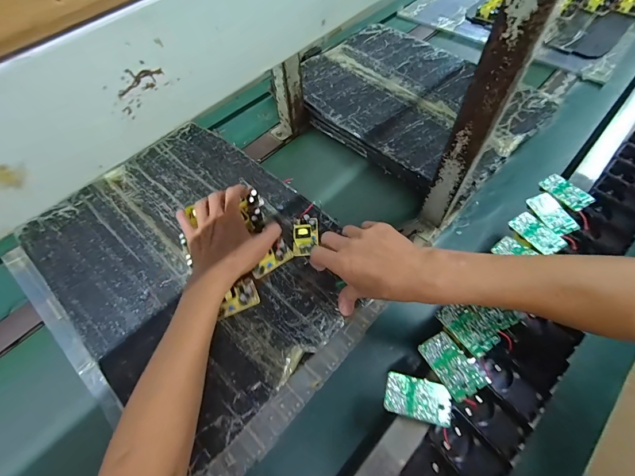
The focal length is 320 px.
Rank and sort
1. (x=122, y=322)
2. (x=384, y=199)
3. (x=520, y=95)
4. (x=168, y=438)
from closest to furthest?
(x=168, y=438)
(x=122, y=322)
(x=384, y=199)
(x=520, y=95)

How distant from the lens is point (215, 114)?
0.72 metres

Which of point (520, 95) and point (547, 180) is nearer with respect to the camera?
point (547, 180)

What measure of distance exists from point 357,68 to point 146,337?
2.147 ft

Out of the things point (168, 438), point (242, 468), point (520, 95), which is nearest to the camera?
point (168, 438)

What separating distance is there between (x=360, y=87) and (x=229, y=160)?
316 millimetres

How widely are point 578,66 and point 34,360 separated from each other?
1245 millimetres

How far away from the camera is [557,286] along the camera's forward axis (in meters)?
0.29

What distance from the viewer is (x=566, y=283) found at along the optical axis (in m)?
0.29

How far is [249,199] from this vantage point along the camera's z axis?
0.51 m

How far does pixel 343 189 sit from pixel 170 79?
52.1cm

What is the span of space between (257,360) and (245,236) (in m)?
0.16

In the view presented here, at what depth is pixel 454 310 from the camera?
383mm

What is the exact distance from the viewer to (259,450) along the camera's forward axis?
0.38m

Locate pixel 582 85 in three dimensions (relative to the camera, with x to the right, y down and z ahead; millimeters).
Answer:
(585, -335, 722)

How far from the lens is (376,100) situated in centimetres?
64.9

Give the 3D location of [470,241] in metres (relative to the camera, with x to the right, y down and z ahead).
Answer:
(0.246, 0.006, 0.523)

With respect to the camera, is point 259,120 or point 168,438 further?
point 259,120

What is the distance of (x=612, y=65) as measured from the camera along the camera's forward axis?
75.1cm

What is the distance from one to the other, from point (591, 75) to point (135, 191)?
99.0cm

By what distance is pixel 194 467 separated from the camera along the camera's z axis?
34.9 cm

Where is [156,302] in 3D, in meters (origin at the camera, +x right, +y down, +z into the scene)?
(-0.226, 0.090, 0.451)
